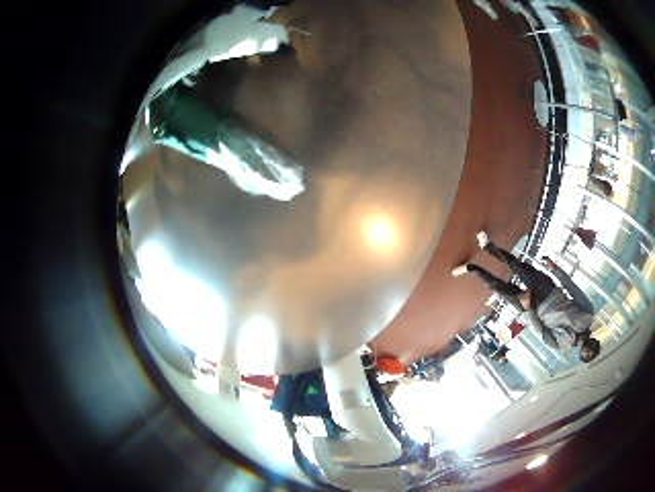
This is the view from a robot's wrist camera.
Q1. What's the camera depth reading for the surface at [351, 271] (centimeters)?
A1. about 9.5 cm

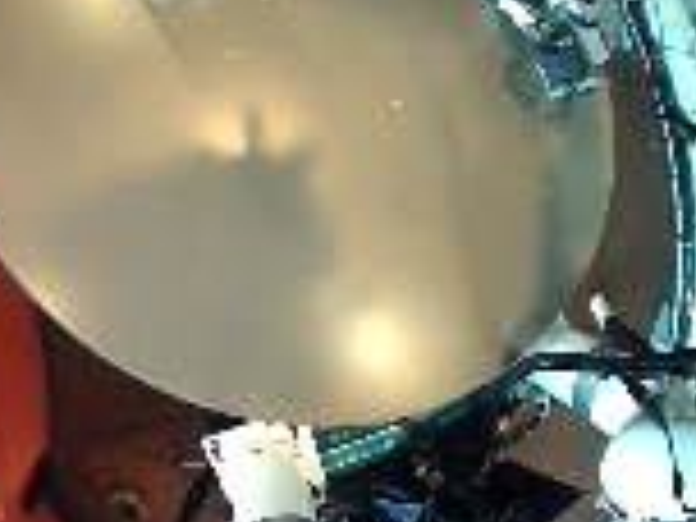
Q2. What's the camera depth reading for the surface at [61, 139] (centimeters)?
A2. about 21.9 cm

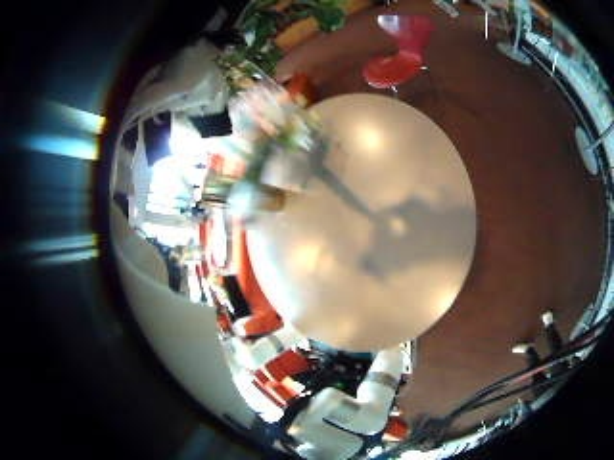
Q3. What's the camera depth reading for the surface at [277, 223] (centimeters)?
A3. about 48.9 cm

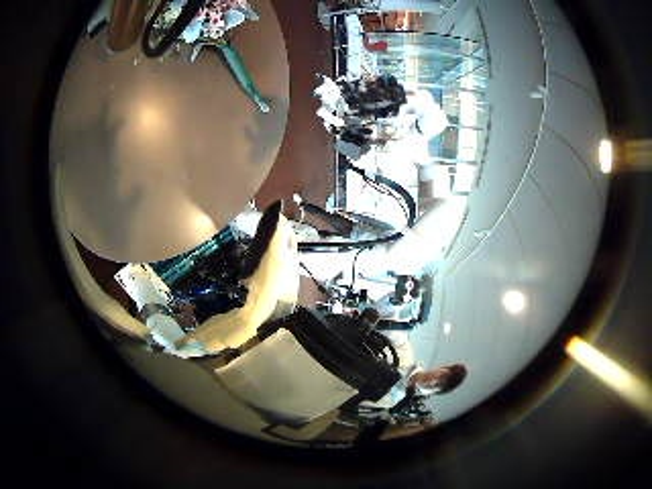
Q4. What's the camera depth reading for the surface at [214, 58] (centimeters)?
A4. about 29.3 cm

